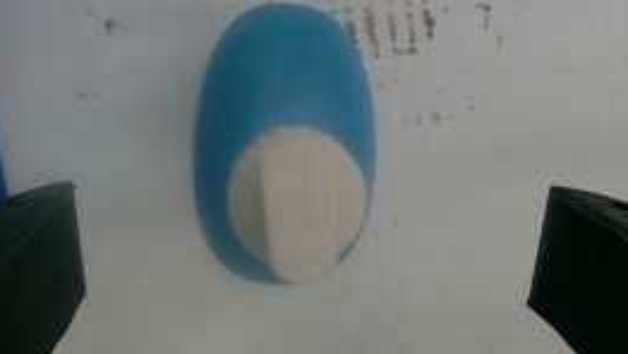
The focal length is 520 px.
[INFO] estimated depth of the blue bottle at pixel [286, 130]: 4.9 inches
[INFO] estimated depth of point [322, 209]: 4.6 inches
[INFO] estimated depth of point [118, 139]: 11.5 inches
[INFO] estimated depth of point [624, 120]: 13.4 inches
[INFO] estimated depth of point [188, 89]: 11.5 inches
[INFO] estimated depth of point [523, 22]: 12.5 inches
